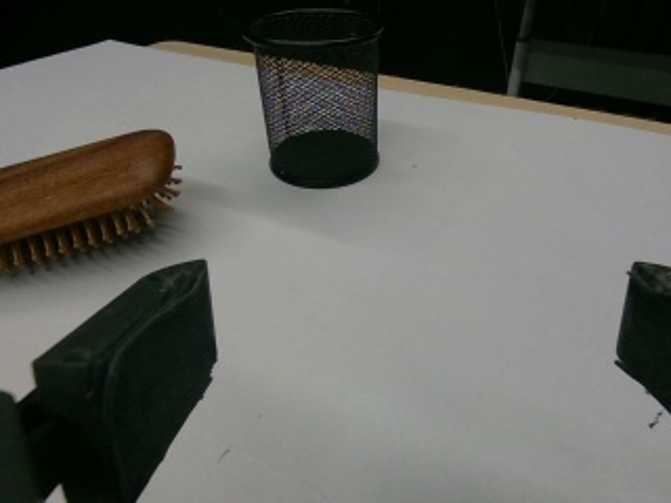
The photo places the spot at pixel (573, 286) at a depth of 235 millimeters.
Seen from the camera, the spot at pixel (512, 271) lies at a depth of 247 millimeters.
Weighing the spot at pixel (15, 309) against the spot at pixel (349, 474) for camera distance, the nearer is the spot at pixel (349, 474).
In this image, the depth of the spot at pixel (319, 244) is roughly 276 millimeters.
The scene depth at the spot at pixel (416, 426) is 181 millimeters.
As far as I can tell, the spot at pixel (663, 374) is 74 millimeters from the camera.
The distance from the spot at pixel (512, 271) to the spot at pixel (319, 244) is 113 millimeters.
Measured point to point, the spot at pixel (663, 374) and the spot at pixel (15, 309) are 279 millimeters apart.
